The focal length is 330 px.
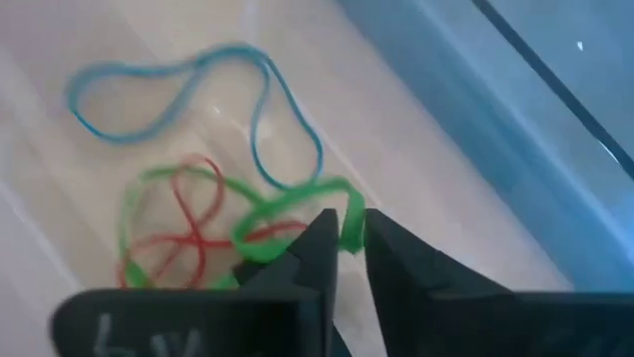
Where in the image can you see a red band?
[188,239]

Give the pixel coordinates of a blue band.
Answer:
(186, 89)

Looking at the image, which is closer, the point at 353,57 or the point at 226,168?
the point at 226,168

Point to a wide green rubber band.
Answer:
(298, 213)

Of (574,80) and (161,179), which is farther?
(574,80)

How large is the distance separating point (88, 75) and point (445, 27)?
0.595 feet

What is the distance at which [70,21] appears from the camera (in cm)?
14.2

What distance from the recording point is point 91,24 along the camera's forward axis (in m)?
0.143

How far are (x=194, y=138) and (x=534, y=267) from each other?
17.2 cm

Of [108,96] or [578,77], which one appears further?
[578,77]

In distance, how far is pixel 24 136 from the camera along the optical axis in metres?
0.126

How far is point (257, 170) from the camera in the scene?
141 millimetres

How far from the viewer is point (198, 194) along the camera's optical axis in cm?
13.2

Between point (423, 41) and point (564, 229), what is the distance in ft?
0.401

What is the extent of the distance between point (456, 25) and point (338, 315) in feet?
0.555

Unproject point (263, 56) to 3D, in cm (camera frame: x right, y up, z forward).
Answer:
(-2.6, 5.9, 15.7)

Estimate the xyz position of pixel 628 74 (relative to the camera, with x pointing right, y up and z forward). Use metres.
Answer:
(0.199, 0.066, 0.206)

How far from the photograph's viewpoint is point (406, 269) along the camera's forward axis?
0.231 feet

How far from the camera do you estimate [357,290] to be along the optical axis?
13.8 cm

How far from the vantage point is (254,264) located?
12.8 centimetres
